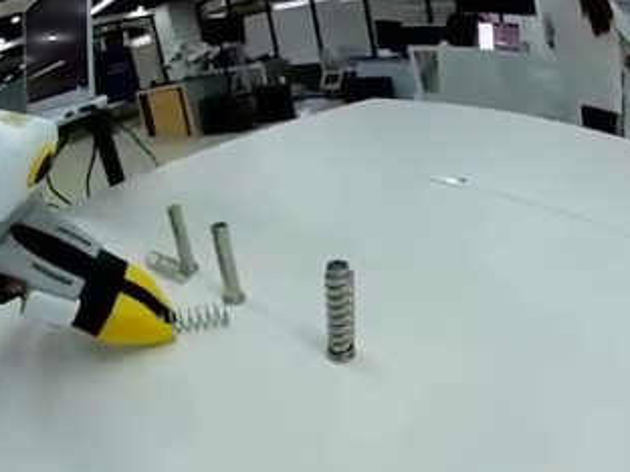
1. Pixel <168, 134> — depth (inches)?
203.1 in
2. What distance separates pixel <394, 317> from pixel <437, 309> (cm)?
3.1 cm
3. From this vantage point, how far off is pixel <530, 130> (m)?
0.800 m
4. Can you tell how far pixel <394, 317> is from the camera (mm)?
272 mm
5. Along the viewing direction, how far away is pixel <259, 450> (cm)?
18.1 cm
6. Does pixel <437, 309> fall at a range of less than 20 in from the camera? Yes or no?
yes
